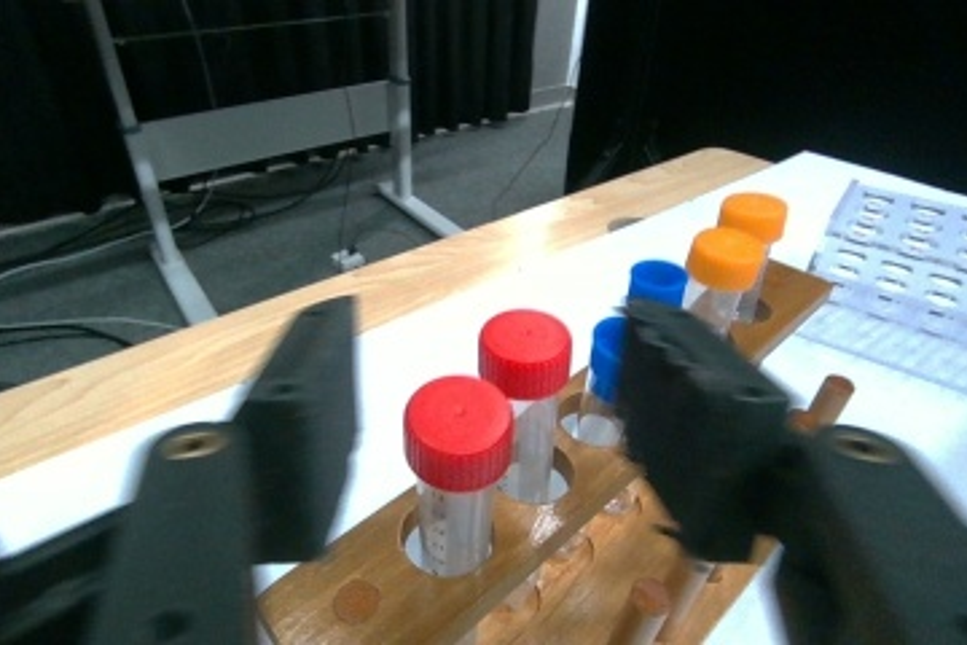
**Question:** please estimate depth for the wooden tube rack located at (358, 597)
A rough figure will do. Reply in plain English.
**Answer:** About 5 inches from the camera.

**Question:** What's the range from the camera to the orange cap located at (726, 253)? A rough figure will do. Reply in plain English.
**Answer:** Its depth is about 7 inches.

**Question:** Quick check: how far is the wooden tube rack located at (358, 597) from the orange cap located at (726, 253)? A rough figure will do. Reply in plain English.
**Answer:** I get 6 inches.

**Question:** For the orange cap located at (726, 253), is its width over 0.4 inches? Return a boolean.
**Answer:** true

